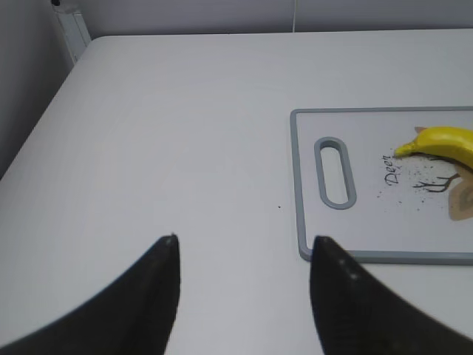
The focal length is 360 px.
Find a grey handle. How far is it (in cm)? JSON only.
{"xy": [332, 142], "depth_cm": 46.9}
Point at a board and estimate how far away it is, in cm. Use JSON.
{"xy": [409, 216], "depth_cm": 38.8}
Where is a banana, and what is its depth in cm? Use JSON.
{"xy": [447, 142], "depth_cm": 42.0}
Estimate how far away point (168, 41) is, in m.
0.69
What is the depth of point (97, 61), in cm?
65.8
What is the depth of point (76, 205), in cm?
43.9
